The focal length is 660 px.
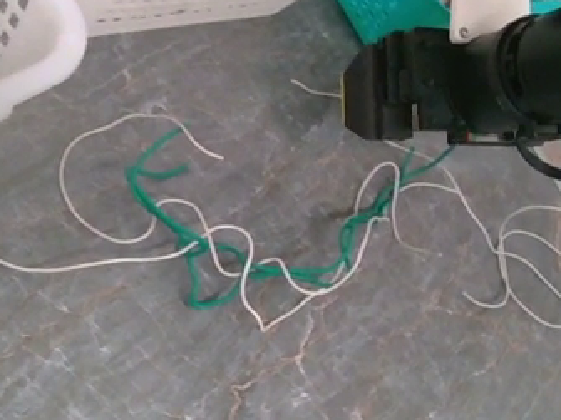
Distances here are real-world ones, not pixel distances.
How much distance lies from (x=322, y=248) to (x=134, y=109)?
15.9cm

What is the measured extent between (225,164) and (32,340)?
173mm

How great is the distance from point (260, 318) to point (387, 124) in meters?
0.142

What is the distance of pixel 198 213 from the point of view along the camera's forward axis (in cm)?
42.2

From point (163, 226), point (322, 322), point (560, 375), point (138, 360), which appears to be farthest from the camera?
point (560, 375)

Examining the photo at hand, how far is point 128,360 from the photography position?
14.24 inches

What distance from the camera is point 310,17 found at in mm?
558

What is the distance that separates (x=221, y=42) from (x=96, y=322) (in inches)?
9.43

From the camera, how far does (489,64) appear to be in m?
0.349

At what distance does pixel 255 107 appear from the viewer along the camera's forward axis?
484 millimetres

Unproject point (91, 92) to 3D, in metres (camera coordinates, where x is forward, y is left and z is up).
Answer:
(0.419, 0.124, 0.077)

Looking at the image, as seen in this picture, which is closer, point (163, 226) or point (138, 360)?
point (138, 360)

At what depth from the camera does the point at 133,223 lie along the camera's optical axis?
39.6cm

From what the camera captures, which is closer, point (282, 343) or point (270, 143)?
point (282, 343)

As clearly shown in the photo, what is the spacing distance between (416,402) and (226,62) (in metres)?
0.272

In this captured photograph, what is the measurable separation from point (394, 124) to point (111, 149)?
176mm

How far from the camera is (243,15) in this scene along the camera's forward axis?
0.496m

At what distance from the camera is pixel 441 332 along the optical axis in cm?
48.1

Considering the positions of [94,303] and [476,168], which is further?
[476,168]

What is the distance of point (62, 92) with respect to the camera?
40.9 centimetres

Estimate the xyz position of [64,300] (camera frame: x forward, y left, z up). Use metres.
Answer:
(0.357, 0.119, -0.050)

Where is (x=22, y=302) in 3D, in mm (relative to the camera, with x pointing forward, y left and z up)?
(346, 138, -49)

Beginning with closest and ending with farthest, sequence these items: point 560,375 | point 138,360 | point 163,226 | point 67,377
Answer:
point 67,377
point 138,360
point 163,226
point 560,375
